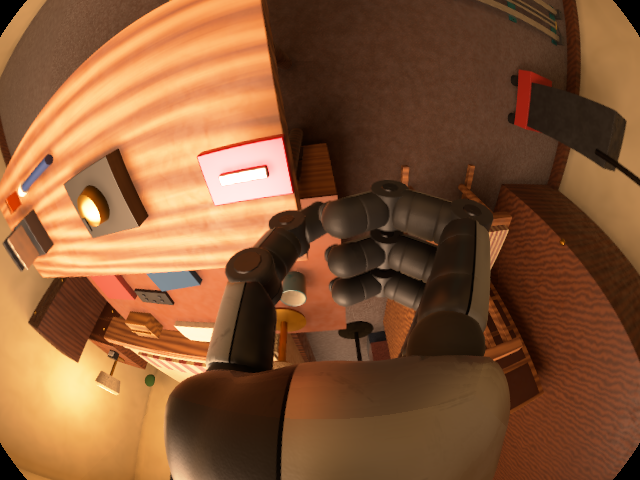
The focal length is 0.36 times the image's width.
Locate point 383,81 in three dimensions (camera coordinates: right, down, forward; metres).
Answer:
(0.291, -0.727, 0.845)

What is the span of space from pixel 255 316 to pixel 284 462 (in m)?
0.057

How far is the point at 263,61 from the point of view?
0.210 metres

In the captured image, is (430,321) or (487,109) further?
(487,109)

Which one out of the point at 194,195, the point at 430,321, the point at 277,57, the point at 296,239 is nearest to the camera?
the point at 430,321

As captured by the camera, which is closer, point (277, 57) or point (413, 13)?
point (277, 57)

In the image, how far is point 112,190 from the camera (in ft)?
0.859

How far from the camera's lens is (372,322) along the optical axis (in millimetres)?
2090

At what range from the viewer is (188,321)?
1.024m

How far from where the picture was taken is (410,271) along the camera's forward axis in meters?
0.093

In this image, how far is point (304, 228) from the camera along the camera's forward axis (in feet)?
0.381

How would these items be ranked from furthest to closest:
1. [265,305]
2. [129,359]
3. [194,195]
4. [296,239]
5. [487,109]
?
[129,359], [487,109], [194,195], [296,239], [265,305]

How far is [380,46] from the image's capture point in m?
0.736

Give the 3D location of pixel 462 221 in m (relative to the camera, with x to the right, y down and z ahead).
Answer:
(0.047, -0.006, 0.064)

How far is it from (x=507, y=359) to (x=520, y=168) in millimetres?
1214

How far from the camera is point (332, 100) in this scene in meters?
0.909

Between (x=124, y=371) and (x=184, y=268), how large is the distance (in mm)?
3698

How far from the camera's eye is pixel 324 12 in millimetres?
633

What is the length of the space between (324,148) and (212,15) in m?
0.832

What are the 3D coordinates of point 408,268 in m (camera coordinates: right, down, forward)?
(0.038, 0.012, 0.093)

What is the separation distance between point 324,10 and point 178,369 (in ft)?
8.561

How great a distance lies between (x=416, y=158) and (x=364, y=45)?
63.6 centimetres

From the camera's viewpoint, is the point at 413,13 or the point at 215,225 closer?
the point at 215,225
